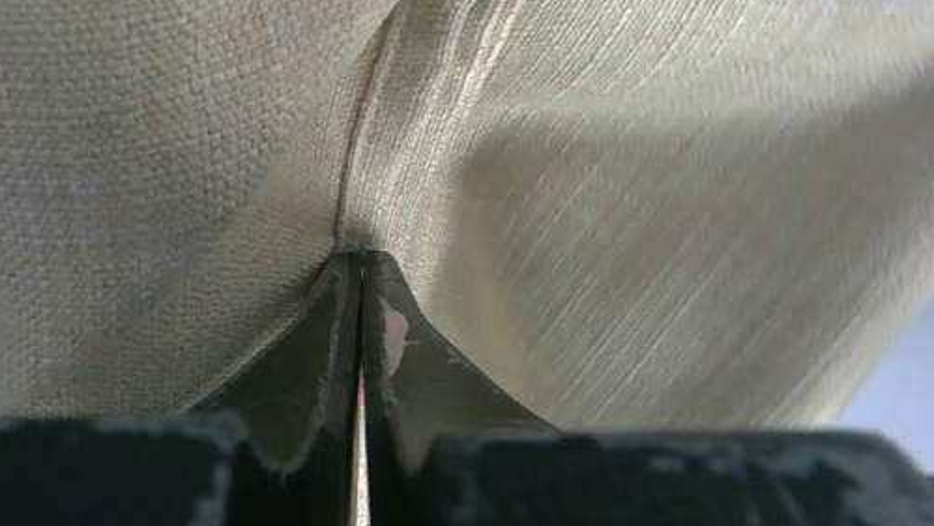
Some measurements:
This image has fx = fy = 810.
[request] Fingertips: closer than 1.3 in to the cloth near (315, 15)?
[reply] No
